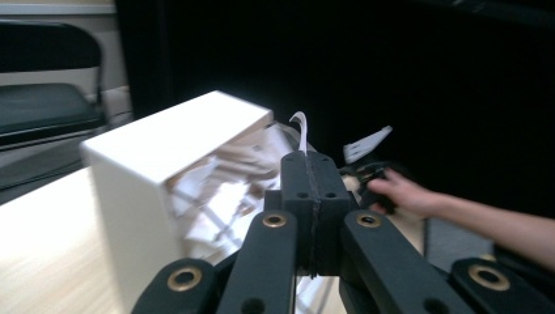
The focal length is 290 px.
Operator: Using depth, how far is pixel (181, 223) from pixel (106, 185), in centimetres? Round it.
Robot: 5 centimeters
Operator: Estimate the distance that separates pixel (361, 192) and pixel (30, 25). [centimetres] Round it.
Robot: 106 centimeters
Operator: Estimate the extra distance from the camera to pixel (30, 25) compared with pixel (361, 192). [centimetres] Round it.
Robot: 34 centimeters
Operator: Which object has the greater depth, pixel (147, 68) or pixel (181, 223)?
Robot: Pixel (147, 68)
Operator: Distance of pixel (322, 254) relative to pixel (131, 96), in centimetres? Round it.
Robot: 172 centimeters
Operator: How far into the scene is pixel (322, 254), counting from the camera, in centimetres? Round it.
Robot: 8 centimeters
